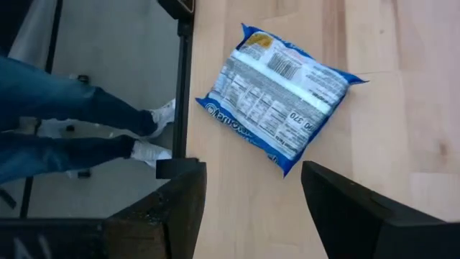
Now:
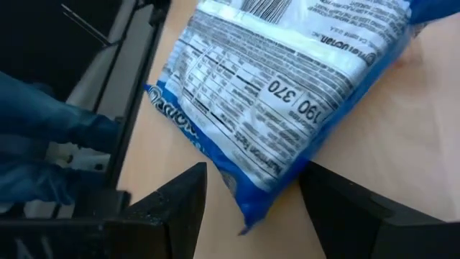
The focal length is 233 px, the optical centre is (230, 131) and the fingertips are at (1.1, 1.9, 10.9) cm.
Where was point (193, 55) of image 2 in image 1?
[240, 89]
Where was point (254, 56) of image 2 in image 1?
[280, 97]
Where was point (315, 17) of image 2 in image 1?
[309, 81]
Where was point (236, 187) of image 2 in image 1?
[278, 159]
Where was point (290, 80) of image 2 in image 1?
[300, 113]
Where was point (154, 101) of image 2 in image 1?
[212, 113]
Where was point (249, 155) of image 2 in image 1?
[284, 146]
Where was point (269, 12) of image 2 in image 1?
[285, 72]
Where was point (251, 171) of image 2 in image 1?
[286, 153]
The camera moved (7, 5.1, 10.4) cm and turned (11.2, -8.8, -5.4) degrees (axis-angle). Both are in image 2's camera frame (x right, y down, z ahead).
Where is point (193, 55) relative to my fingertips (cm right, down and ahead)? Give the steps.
In image 1: (240, 89)
Lens distortion: small
Without the rotation = (240, 89) rotated by (-11.2, 8.8, 5.4) degrees = (278, 137)
Disparity in x = 278 - 193 = 85 px
Pixels from centre = 278 - 230 = 48 px
Depth = (focal length · move right - pixels from centre · move ahead) / disparity = (233 · 7 - 48 · 10.4) / 85 = (1631 - 499.2) / 85 = 1131.8 / 85 = 13.3 cm
Right of the camera = (x - centre x) · depth / focal length = (193 - 230) · 13.3 / 233 = -2.1 cm
Down from the camera = (y - centre y) · depth / focal length = (55 - 131) · 13.3 / 233 = -4.3 cm
Offset = (right, down, depth) - fingertips = (-2.1, -4.3, 13.3) - (1.1, 1.9, 10.9) = (-3.2, -6.2, 2.4) cm
Would the fingertips close on that exact spot? no
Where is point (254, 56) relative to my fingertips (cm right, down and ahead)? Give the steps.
In image 1: (280, 97)
Lens distortion: small
Without the rotation = (280, 97) rotated by (-11.2, 8.8, 5.4) degrees = (320, 149)
Disparity in y = 149 - 56 = 93 px
Pixels from centre = 149 - 131 = 18 px
Depth = (focal length · move down - pixels from centre · move ahead) / disparity = (233 · 5.1 - 18 · 10.4) / 93 = (1188.3 - 187.2) / 93 = 1001.1 / 93 = 10.8 cm
Right of the camera = (x - centre x) · depth / focal length = (254 - 230) · 10.8 / 233 = 1.1 cm
Down from the camera = (y - centre y) · depth / focal length = (56 - 131) · 10.8 / 233 = -3.5 cm
Offset = (right, down, depth) - fingertips = (1.1, -3.5, 10.8) - (1.1, 1.9, 10.9) = (0.0, -5.4, -0.1) cm
Would the fingertips close on that exact spot? no
